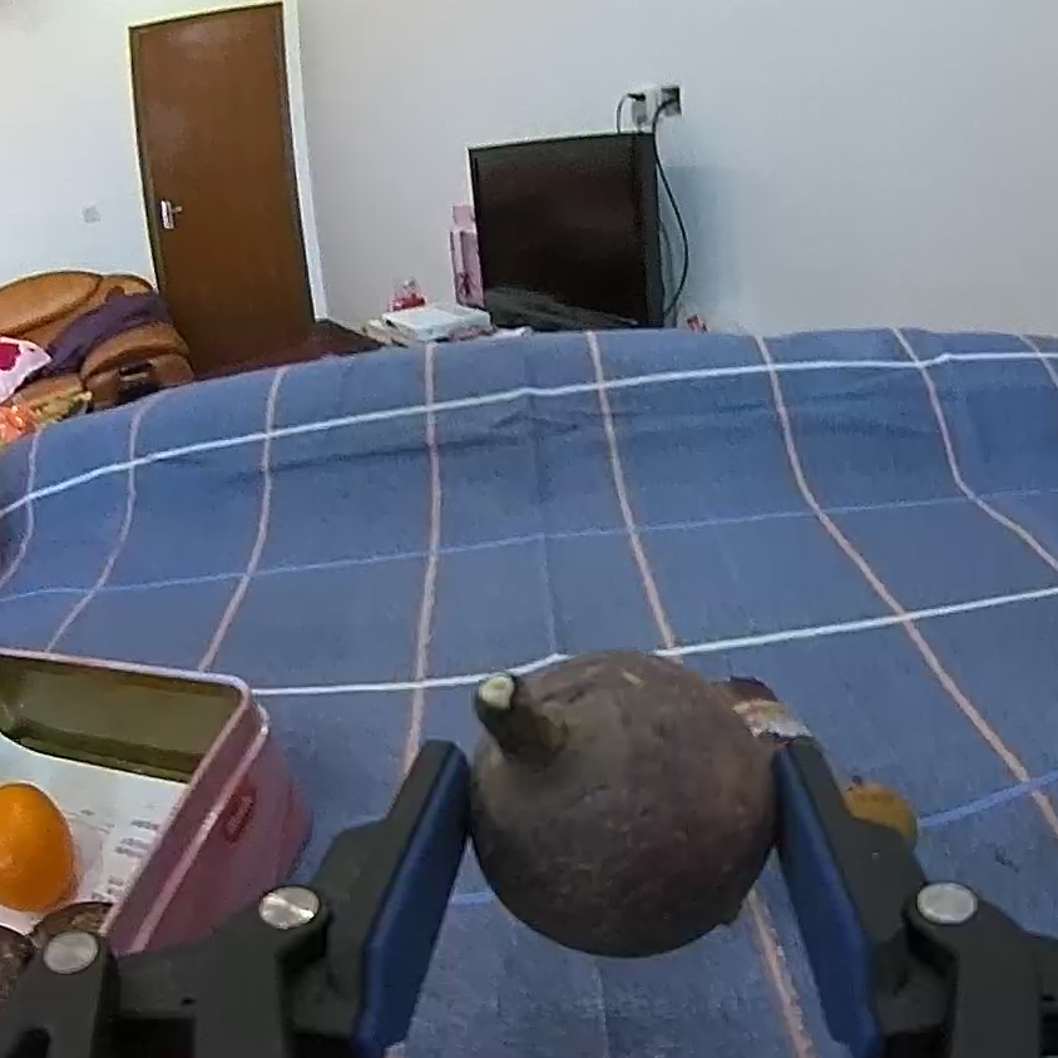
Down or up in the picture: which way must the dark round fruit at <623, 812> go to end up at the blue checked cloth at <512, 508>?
Up.
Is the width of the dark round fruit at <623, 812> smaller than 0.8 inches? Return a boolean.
False
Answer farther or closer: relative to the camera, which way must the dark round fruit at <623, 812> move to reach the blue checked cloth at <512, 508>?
Farther.
